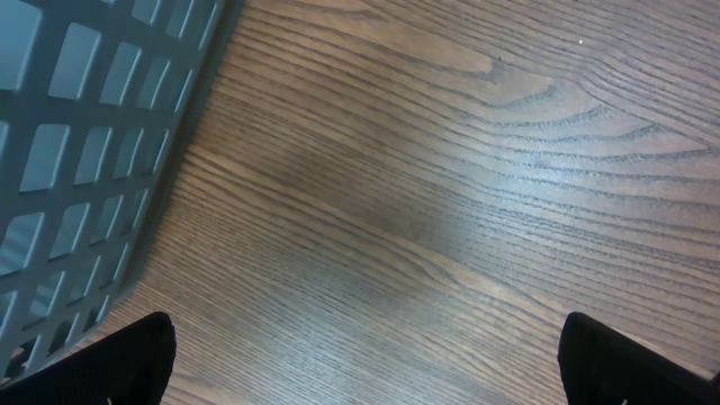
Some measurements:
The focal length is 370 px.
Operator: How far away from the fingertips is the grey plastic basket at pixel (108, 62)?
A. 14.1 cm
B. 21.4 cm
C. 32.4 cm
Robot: A.
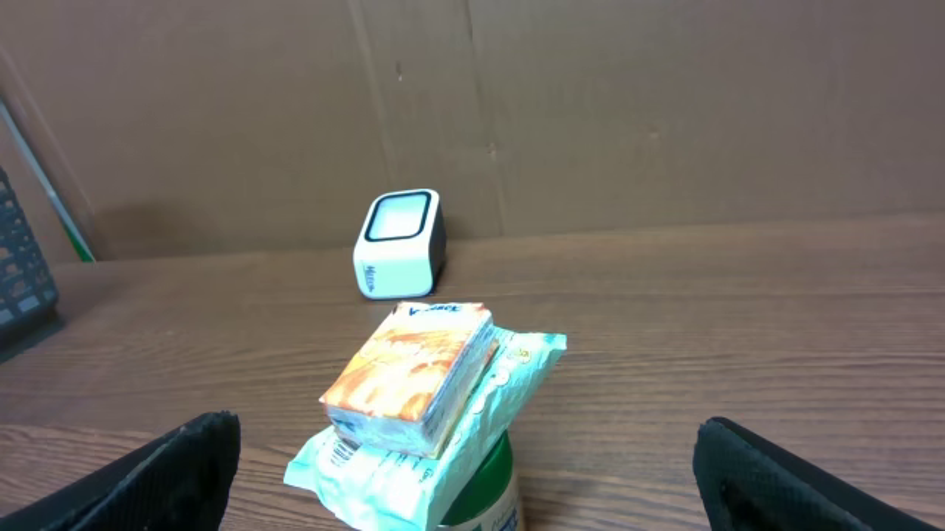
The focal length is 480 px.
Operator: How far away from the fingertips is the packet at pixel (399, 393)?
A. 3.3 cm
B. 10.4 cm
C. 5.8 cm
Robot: B.
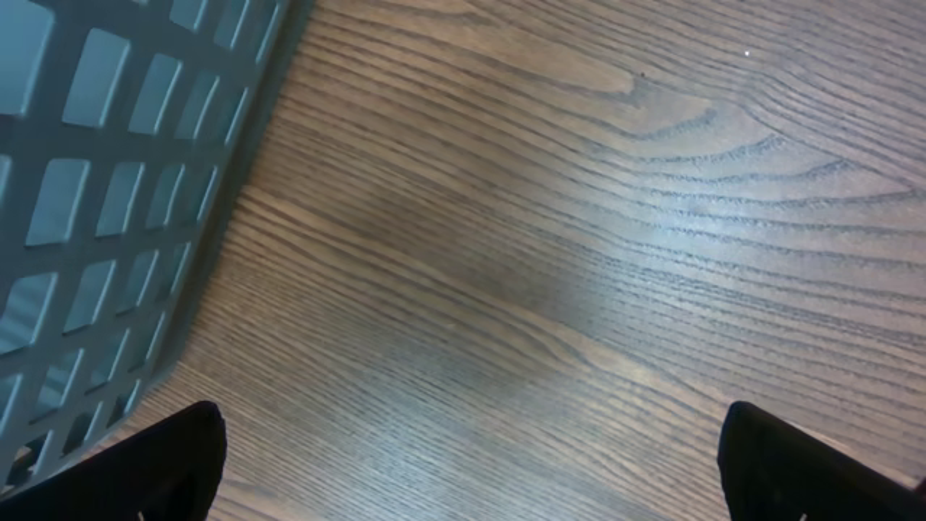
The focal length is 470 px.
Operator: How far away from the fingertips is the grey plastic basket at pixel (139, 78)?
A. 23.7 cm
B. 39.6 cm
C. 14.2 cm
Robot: C.
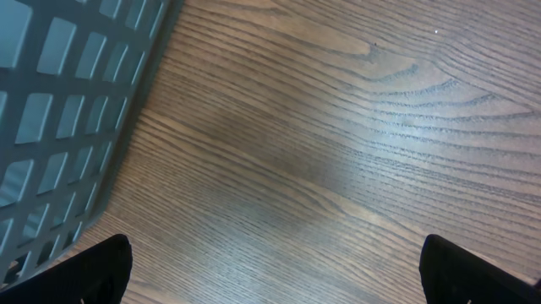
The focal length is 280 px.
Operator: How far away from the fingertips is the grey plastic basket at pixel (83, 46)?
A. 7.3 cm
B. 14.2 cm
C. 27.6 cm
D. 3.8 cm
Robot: B.
